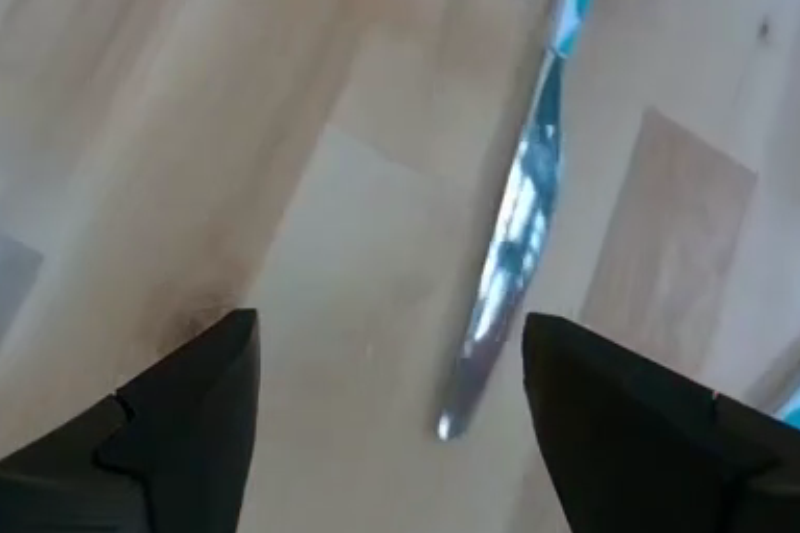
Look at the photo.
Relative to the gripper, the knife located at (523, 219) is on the right.
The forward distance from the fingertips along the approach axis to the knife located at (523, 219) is 77 mm.
